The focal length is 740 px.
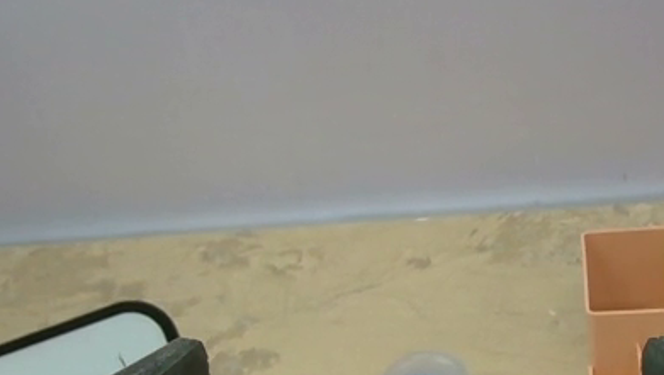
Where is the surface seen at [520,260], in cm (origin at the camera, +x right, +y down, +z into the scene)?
(16.1, 6.2, 61.3)

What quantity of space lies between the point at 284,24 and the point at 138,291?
27.8 centimetres

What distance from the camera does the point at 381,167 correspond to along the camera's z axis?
725mm

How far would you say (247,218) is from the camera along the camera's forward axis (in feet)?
2.59

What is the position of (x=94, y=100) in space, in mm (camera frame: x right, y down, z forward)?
(-224, -80, 758)

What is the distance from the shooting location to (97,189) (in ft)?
2.68

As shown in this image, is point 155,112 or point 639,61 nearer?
point 639,61

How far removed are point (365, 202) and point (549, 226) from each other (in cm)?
18.9

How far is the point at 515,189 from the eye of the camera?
701 millimetres

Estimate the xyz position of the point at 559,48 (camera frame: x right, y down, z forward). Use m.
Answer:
(0.195, -0.119, 0.626)

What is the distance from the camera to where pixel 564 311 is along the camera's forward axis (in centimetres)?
54.7

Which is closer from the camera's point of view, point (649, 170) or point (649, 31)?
point (649, 31)

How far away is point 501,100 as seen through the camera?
2.173ft

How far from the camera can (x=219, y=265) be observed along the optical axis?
71.5cm

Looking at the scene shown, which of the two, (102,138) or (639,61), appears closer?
(639,61)

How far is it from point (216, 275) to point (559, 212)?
1.056ft

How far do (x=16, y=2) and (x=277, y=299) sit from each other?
1.169ft

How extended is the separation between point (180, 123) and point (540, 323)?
40.1 centimetres

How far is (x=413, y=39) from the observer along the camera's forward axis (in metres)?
0.65

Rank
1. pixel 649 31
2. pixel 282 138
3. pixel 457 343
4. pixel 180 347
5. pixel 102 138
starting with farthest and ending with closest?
1. pixel 102 138
2. pixel 282 138
3. pixel 649 31
4. pixel 457 343
5. pixel 180 347

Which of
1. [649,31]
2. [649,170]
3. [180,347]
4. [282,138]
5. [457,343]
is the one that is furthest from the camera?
[282,138]

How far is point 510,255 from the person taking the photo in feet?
2.04

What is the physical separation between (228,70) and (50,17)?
16.5cm
